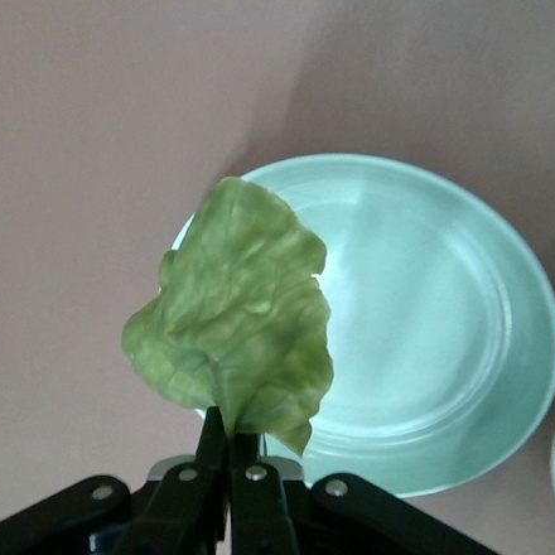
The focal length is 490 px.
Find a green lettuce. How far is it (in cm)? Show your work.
Pixel: (231, 339)
Edges: (202, 408), (303, 227)
Apparent span = √((303 − 202)² + (408 − 227)²) = 207 px
Real span ≈ 6.2 cm
Distance from the camera = focal length × real span / apparent span = 490 × 6.2 / 207 = 14.7 cm
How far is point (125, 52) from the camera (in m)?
0.244
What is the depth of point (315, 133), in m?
0.236
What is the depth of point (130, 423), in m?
0.353
